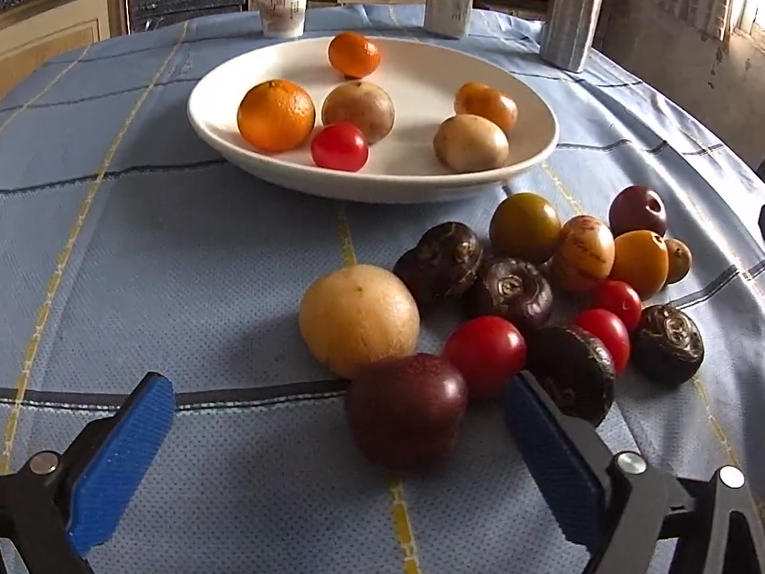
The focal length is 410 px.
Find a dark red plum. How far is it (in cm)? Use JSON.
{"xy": [405, 410], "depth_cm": 11.2}
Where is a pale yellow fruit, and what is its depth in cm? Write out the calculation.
Location: (359, 312)
Endpoints: (303, 340), (411, 296)
Apparent span = sqrt((411 - 303)^2 + (340 - 296)^2) = 117 px
Real span: about 4.3 cm
Depth = focal length * real span / apparent span = 410 * 4.3 / 117 = 15.1 cm
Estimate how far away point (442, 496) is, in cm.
12.2
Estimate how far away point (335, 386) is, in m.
0.154
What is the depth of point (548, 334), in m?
0.136
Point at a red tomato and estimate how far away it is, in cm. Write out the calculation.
Location: (338, 147)
Endpoints: (311, 143), (368, 149)
Apparent span = sqrt((368 - 311)^2 + (149 - 143)^2) = 57 px
Real span: about 3.1 cm
Depth = focal length * real span / apparent span = 410 * 3.1 / 57 = 22.3 cm
